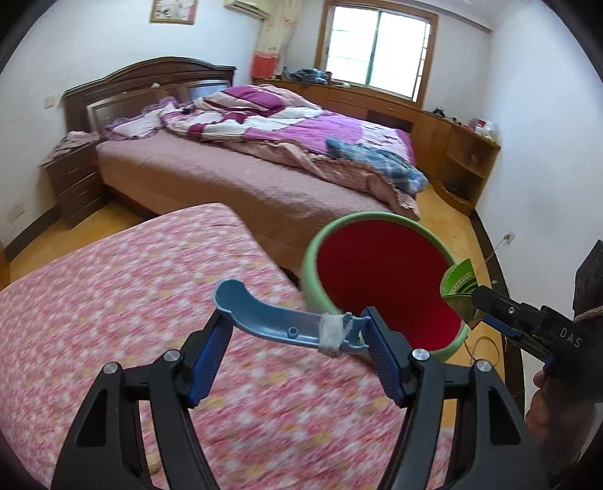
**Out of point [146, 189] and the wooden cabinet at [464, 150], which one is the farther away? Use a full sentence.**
Of point [146, 189] and the wooden cabinet at [464, 150], the one farther from the camera is the wooden cabinet at [464, 150].

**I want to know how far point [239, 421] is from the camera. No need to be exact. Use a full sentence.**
Relative to the camera, point [239, 421] sits at a depth of 145 mm.

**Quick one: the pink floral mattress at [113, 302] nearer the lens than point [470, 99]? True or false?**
true

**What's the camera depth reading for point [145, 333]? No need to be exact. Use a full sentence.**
From the look of it, point [145, 333] is 189 mm from the camera.

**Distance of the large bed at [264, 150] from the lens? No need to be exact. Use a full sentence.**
The camera sees the large bed at [264, 150] at a depth of 825 mm.

